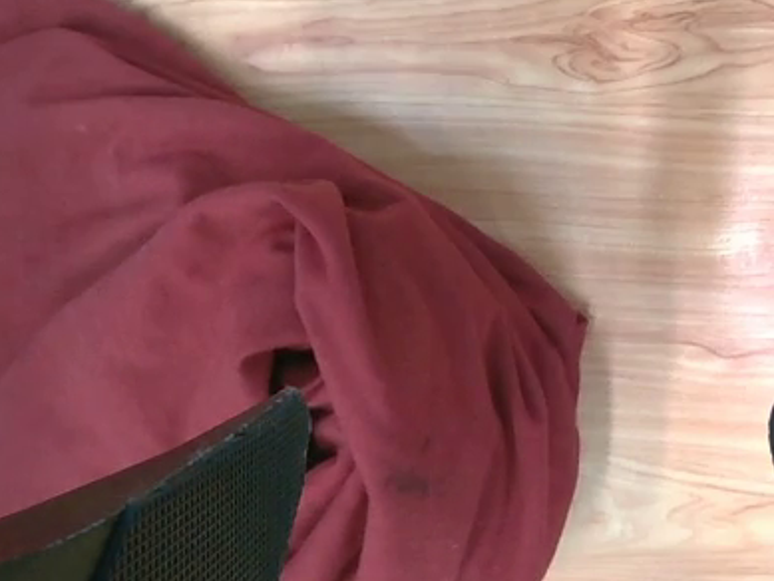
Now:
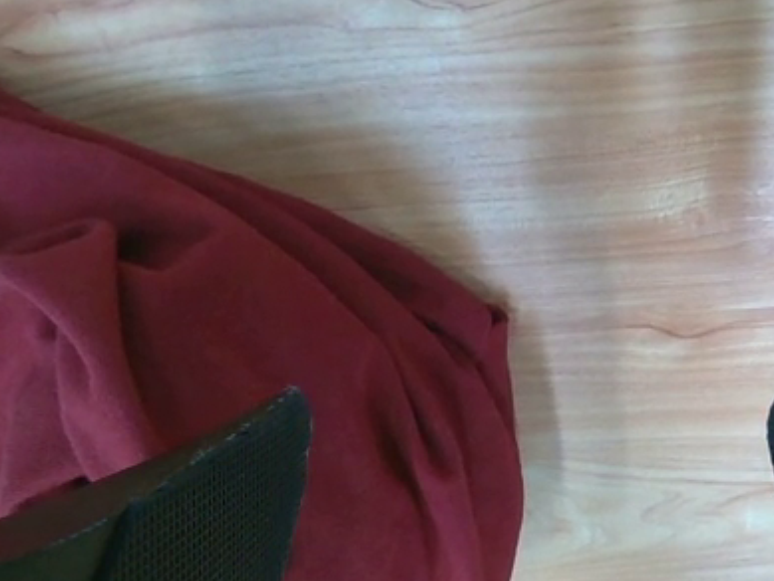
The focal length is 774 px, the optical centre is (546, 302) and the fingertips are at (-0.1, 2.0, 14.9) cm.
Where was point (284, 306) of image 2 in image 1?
[445, 261]
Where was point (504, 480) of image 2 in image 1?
[568, 447]
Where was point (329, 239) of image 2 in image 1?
[464, 234]
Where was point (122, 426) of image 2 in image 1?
[348, 305]
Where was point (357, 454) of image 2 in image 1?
[478, 385]
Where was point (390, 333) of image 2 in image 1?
[507, 307]
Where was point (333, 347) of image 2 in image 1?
[472, 301]
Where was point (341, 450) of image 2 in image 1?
[469, 377]
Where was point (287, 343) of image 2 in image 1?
[445, 287]
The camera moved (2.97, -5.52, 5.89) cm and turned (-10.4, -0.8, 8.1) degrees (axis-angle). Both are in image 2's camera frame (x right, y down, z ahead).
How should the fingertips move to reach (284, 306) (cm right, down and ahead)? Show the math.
Match in image 1: (445, 261)
Lens distortion: small
Without the rotation = (445, 261) rotated by (10.4, 0.8, -8.1) degrees = (439, 132)
Parallax in y = 132 - 306 = -174 px
Pixels from centre = 132 - 302 = -170 px
Depth = (focal length × move down - pixels from centre × move ahead) / parallax = (774 × (-5.52) - (-170) × 5.89) / (-174) = (-4272.48 - (-1001.3)) / (-174) = -3271.18 / (-174) = 18.8 cm
Right of the camera = (x - centre x) × depth / focal length = (284 - 546) × 18.8 / 774 = -6.4 cm
Down from the camera = (y - centre y) × depth / focal length = (306 - 302) × 18.8 / 774 = 0.1 cm
Offset = (right, down, depth) - fingertips = (-6.4, 0.1, 18.8) - (-0.1, 2.0, 14.9) = (-6.3, -1.9, 3.9) cm
Between the fingers? no
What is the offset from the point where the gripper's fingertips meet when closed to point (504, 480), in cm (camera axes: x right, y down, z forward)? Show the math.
Match in image 1: (568, 447)
Lens distortion: small
Without the rotation = (568, 447) rotated by (10.4, 0.8, -8.1) degrees = (588, 300)
Parallax in y = 300 - 480 = -180 px
Pixels from centre = 300 - 302 = -2 px
Depth = (focal length × move down - pixels from centre × move ahead) / parallax = (774 × (-5.52) - (-2) × 5.89) / (-180) = (-4272.48 - (-11.78)) / (-180) = -4260.7 / (-180) = 23.7 cm
Right of the camera = (x - centre x) × depth / focal length = (504 - 546) × 23.7 / 774 = -1.3 cm
Down from the camera = (y - centre y) × depth / focal length = (480 - 302) × 23.7 / 774 = 5.5 cm
Offset = (right, down, depth) - fingertips = (-1.3, 5.5, 23.7) - (-0.1, 2.0, 14.9) = (-1.2, 3.5, 8.8) cm
Between the fingers? no
